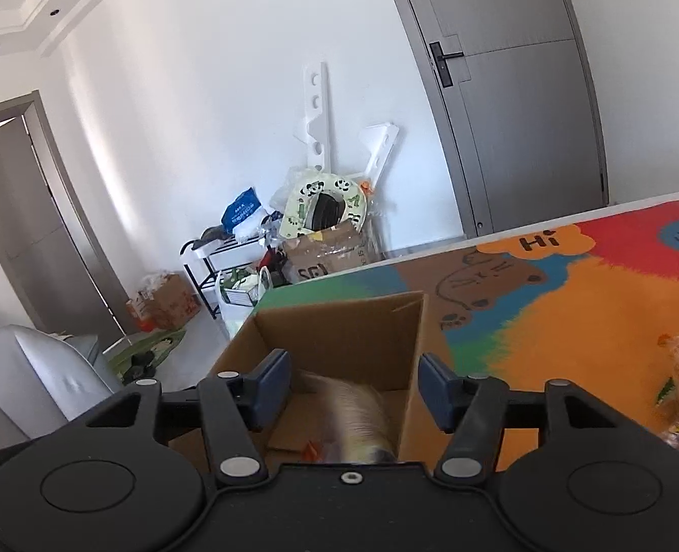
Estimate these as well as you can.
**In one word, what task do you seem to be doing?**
Packing

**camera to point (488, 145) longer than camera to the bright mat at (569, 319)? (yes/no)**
Yes

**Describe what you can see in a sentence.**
A black two-fingered gripper is in front of an open cardboard box on a brightly painted surface, in a white-walled room with grey doors and a pile of household items against the wall.

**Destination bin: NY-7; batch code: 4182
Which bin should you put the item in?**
The item should go in bin NY-7.

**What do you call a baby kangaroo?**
A joey

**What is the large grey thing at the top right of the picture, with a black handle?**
It is a closed door.

